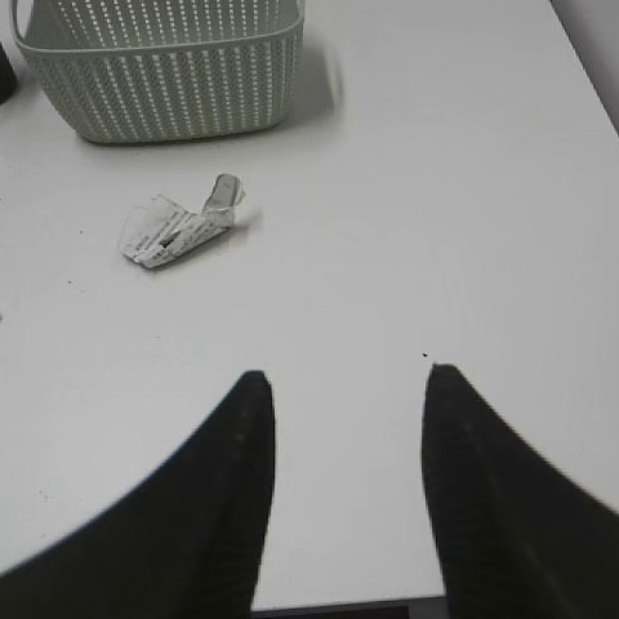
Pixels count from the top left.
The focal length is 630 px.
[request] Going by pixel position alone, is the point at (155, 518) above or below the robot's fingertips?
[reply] below
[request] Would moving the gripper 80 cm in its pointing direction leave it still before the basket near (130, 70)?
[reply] no
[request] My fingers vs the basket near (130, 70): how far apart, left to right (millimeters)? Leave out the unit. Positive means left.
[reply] 146
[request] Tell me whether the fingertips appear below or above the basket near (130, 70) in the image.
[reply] below
